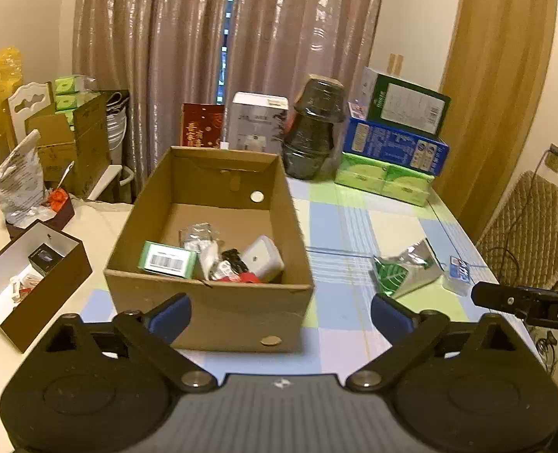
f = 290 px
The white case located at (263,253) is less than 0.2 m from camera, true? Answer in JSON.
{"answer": false}
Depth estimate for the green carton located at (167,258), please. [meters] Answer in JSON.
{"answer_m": 0.267}
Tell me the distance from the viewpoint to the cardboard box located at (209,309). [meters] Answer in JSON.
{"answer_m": 0.281}
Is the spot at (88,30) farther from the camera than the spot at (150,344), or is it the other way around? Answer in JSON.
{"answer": "spot at (88,30)"}
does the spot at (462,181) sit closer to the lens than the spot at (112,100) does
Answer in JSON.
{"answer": true}
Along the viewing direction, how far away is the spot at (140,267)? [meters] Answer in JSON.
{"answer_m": 0.258}
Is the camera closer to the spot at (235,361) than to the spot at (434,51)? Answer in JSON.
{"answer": true}
